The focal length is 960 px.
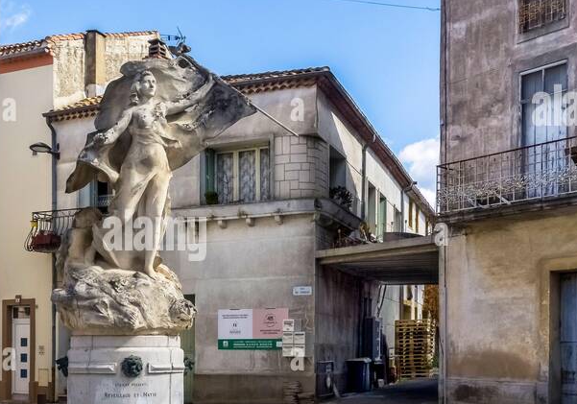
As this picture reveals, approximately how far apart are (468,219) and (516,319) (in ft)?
7.42

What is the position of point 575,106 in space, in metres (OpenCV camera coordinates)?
(5.35, -1.75, 19.23)

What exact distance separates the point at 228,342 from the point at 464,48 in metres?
8.66

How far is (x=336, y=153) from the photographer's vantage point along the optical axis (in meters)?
26.2

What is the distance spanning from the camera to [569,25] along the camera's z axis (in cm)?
1963

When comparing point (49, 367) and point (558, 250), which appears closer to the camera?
point (558, 250)

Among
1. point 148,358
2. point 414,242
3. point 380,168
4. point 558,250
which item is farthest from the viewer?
point 380,168

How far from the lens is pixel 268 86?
80.2ft

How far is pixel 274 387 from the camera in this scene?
75.2ft

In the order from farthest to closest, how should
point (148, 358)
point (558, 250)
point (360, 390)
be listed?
point (360, 390) → point (558, 250) → point (148, 358)

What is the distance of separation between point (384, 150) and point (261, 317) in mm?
11611

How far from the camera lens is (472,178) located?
68.5 ft

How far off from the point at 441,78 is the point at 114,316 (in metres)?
14.6

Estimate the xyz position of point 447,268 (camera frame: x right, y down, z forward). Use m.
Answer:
(3.33, 1.43, 20.85)

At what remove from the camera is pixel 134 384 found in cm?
861

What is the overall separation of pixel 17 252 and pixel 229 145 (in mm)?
6299

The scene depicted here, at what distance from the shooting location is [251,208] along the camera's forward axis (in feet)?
78.2

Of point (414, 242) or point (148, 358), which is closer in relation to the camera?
point (148, 358)

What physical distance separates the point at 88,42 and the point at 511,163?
12.2 meters

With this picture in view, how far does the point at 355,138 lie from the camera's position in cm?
2934

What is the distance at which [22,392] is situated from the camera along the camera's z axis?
78.9 feet

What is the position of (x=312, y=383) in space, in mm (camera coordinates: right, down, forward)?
(569, 4331, 22855)

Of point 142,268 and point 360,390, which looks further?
point 360,390
